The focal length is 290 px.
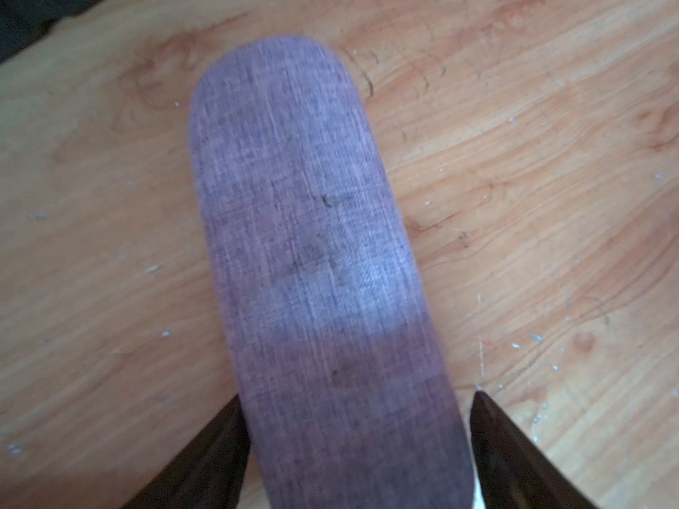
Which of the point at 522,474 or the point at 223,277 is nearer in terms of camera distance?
the point at 522,474

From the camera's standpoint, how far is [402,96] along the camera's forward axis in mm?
124

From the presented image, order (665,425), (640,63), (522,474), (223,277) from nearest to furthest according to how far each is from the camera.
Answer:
(522,474)
(223,277)
(665,425)
(640,63)

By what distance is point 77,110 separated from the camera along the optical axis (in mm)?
119

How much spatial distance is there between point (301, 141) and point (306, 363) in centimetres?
6.2

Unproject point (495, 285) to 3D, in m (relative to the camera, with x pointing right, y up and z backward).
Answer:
(0.065, -0.012, -0.115)

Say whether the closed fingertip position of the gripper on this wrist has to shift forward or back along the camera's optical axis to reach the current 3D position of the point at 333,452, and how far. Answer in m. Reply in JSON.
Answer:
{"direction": "back", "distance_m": 0.019}

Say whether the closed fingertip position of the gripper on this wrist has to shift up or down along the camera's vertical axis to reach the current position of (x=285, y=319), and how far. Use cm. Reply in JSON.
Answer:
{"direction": "up", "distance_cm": 3.2}

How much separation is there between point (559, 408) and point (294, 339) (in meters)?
0.110

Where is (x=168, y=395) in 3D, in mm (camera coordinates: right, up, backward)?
(-61, -47, -107)

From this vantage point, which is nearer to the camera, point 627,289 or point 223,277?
point 223,277

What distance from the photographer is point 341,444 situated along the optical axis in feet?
0.251

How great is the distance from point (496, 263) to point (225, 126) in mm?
113

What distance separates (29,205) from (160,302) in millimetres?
60

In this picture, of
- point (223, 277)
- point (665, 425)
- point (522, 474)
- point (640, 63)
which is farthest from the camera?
point (640, 63)

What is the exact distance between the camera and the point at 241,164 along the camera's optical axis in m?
0.089

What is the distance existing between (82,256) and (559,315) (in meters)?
0.189

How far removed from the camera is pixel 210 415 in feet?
0.350

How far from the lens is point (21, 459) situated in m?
0.104

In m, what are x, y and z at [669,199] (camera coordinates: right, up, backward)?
(0.153, 0.024, -0.122)

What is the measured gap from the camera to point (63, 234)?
11.3 centimetres

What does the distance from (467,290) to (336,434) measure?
72mm

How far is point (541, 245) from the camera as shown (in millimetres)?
118

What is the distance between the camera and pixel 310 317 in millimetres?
81

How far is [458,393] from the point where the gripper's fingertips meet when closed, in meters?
0.044

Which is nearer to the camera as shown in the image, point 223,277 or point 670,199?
point 223,277

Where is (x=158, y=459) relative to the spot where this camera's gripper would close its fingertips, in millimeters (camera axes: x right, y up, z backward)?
(-68, -18, -10)
